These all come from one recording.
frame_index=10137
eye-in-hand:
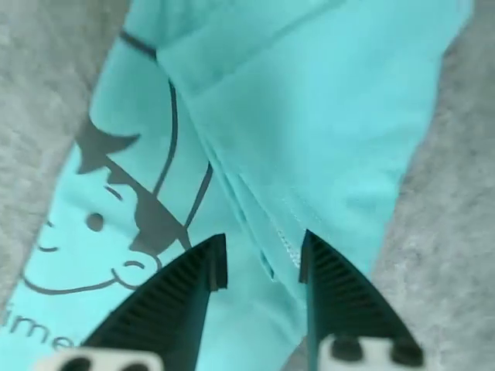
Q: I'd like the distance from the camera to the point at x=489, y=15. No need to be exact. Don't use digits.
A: fourteen centimetres
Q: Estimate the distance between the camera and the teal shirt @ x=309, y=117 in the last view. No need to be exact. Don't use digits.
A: sixteen centimetres
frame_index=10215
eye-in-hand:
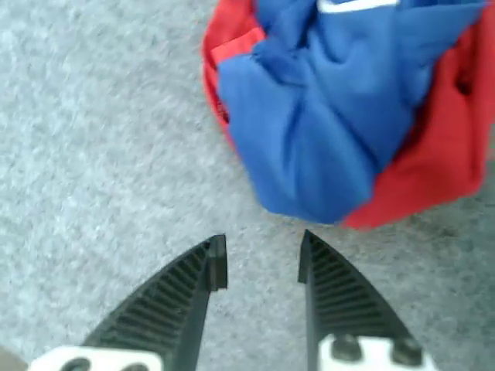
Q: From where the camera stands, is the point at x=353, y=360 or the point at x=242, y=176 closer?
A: the point at x=353, y=360
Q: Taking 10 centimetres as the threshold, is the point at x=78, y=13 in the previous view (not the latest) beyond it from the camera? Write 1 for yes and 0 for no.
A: 1
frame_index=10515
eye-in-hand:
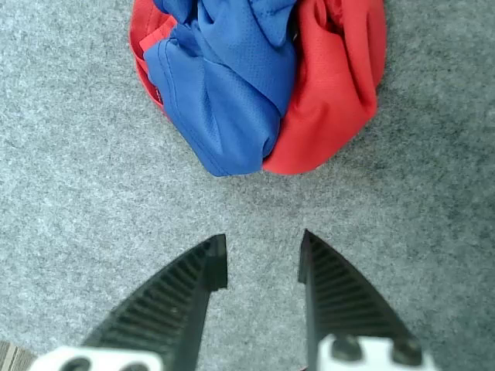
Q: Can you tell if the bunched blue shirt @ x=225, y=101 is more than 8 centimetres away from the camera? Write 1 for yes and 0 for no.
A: 1
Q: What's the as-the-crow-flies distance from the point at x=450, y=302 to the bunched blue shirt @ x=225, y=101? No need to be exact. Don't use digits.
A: twenty-one centimetres
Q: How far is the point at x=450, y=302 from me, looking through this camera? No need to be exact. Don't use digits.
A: twenty-four centimetres
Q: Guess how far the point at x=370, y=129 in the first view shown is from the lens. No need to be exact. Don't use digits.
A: sixteen centimetres
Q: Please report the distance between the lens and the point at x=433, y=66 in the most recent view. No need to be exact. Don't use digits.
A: twenty-two centimetres
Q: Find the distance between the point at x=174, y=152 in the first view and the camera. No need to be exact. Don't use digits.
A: seventeen centimetres
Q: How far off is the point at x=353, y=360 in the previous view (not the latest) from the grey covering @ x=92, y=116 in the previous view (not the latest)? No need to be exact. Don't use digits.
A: twenty-one centimetres
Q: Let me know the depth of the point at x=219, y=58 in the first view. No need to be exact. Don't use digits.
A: fifteen centimetres
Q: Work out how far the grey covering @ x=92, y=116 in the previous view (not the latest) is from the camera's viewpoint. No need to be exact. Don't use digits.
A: twenty-two centimetres
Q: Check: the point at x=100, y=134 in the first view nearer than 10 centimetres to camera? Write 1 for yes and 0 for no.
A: 0
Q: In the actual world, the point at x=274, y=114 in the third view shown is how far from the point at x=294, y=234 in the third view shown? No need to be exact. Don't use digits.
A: ten centimetres
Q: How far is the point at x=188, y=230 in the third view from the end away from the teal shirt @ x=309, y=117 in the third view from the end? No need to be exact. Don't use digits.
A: eight centimetres
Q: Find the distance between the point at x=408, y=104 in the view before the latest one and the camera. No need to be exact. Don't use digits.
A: thirteen centimetres
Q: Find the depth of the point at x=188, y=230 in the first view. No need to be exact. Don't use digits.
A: eighteen centimetres
